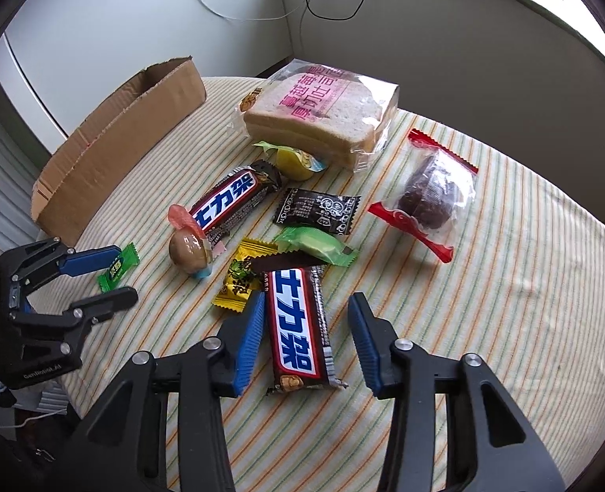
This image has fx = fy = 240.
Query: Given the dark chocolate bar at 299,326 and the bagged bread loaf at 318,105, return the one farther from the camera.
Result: bagged bread loaf
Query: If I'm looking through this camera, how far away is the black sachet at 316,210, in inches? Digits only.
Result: 5.6
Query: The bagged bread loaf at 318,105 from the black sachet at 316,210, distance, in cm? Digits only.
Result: 7.7
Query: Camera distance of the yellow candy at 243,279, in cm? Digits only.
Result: 12.9
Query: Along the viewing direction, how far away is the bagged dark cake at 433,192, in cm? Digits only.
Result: 11.1
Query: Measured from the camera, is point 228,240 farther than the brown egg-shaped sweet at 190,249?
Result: Yes
